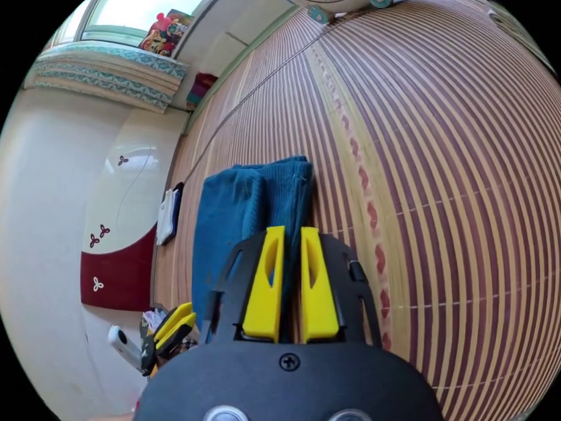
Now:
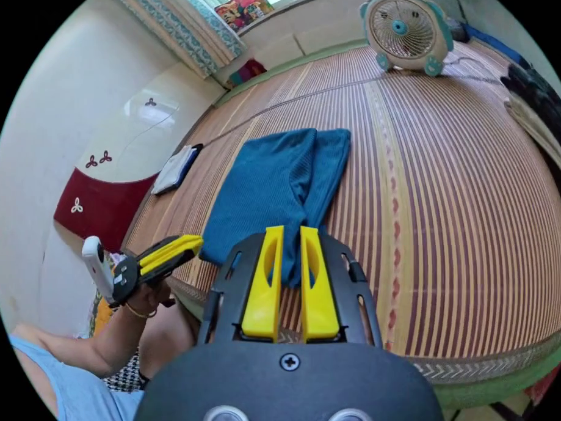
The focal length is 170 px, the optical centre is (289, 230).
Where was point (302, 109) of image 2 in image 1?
[247, 112]
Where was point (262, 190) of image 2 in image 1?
[222, 249]
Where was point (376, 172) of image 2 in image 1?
[344, 189]
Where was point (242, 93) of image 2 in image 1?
[203, 110]
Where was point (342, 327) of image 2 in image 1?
on the gripper
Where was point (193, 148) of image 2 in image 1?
[175, 189]
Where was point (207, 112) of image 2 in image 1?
[180, 143]
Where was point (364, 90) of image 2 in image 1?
[306, 59]
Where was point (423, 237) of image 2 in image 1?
[428, 308]
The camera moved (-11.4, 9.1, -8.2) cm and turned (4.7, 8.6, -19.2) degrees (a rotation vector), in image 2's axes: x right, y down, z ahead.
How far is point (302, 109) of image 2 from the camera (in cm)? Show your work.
Match in image 1: (247, 112)
Lens distortion: too large to triangulate
Estimated depth ≈ 50.1 cm
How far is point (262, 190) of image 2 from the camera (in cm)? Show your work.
Match in image 1: (222, 249)
Lens distortion: small
Corrected for the turn = (222, 249) rotated by (-4.7, -8.6, 19.2) degrees = (185, 235)
Shift in x = 185 − 262 = -77 px
Pixels from centre = 185 − 289 = -104 px
Depth = (focal length × move right − pixels from centre × move ahead) ÷ shift = (170 × (-11.4) − (-104) × (-8.2)) ÷ (-77) = (-1938 − 852.8) ÷ (-77) = -2790.8 ÷ (-77) = 36.2 cm
